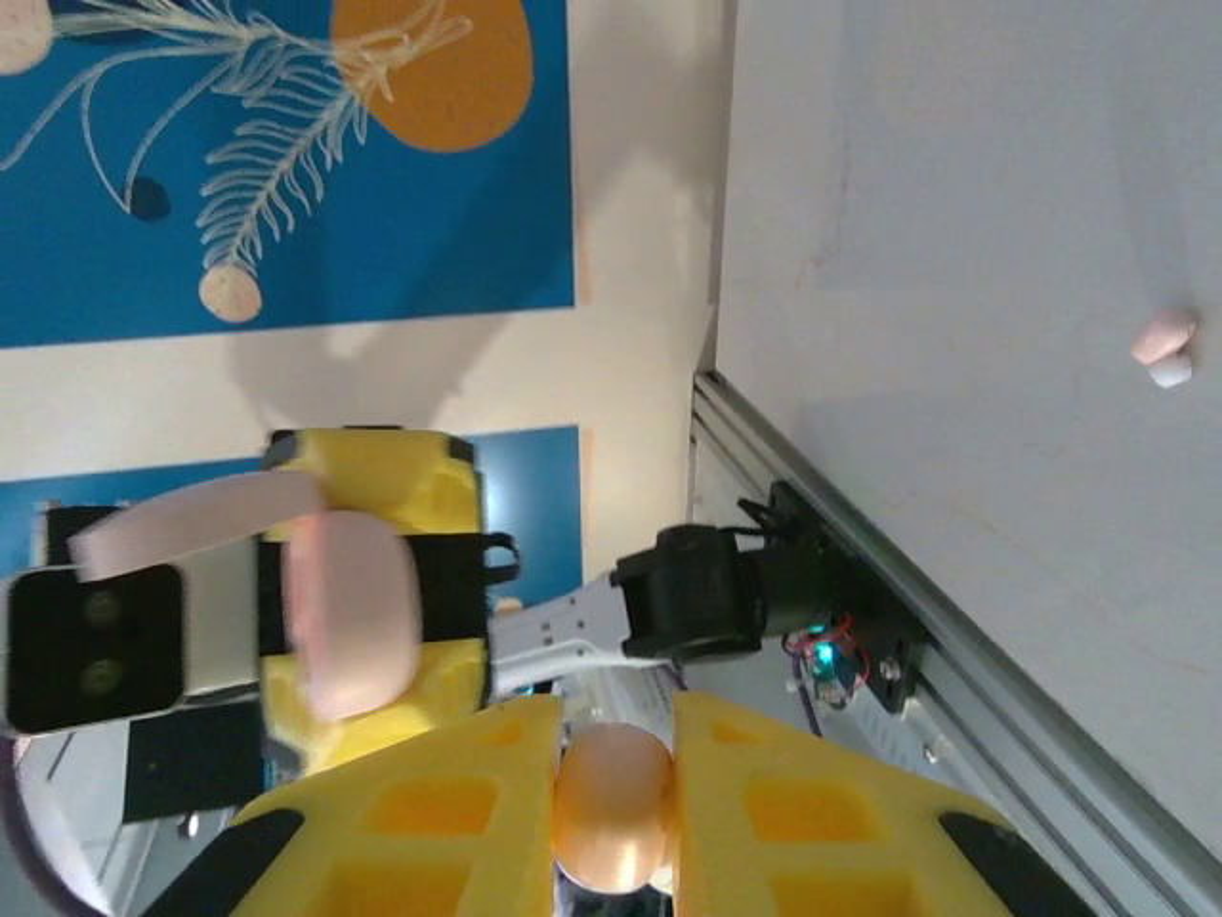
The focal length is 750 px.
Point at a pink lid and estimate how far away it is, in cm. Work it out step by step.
Position in the image: (188, 520)
Edge pixels: (185, 487), (204, 549)
Apparent size = sqrt((204 - 185)^2 + (549 - 487)^2) = 65 px
Physical size: about 1.2 cm
Distance from the camera = focal length * physical size / apparent size = 750 * 1.2 / 65 = 13.8 cm
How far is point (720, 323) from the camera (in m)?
0.70
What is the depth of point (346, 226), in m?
0.65
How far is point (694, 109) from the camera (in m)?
0.67
